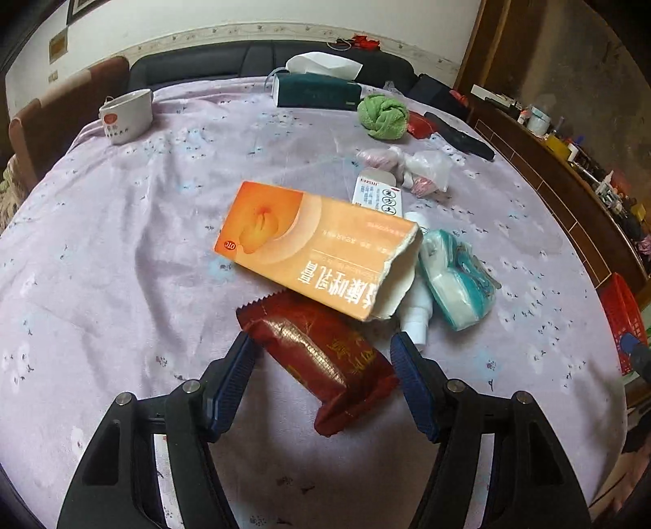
Please state where the red wrapper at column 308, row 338 is relative to the camera as three numbers (x, y, z) in centimeters, using axes x right, y down, z forward.
[-0.6, 2.8, 10.0]
